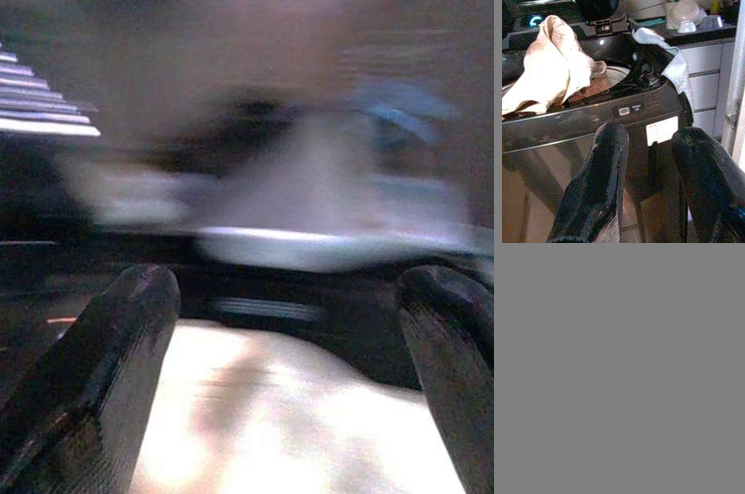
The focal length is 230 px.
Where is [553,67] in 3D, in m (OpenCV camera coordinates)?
(-0.134, -0.105, 0.442)

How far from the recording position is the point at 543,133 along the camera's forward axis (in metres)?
0.379

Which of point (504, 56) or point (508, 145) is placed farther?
point (504, 56)

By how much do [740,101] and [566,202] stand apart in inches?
13.83

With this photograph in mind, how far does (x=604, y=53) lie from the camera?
699 mm

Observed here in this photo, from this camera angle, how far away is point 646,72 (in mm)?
449

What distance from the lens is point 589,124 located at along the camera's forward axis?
383 mm

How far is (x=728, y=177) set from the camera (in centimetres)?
6.3

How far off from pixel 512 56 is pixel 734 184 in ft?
2.223

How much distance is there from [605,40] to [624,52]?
3.03 inches

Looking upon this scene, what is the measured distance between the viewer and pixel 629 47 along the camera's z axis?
61.8 centimetres

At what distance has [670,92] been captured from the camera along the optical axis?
38.8cm

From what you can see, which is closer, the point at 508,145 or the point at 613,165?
the point at 613,165

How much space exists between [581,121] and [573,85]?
0.085 metres

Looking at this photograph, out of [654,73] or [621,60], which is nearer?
[654,73]

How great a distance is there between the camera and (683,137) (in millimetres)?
92

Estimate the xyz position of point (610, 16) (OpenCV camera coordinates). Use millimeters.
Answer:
(-37, -304, 659)

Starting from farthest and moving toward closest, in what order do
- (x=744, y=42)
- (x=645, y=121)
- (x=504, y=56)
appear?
(x=504, y=56)
(x=645, y=121)
(x=744, y=42)

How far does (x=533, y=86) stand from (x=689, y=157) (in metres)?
0.420

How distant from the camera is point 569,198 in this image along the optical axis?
63 mm

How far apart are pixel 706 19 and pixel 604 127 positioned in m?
1.073

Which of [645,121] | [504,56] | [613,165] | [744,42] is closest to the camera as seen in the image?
[613,165]

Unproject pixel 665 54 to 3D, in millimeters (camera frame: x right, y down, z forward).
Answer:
(78, -126, 422)
